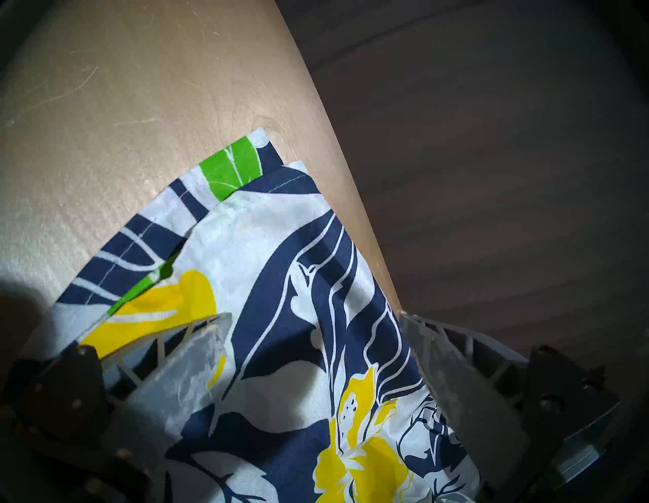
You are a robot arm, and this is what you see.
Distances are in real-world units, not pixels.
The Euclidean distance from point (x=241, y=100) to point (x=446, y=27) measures 0.779 meters.
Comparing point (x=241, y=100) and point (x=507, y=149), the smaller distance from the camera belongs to point (x=241, y=100).
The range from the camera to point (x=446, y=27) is 0.569 meters.
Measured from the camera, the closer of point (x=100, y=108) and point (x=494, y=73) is point (x=100, y=108).
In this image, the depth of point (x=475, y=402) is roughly 0.061 meters.
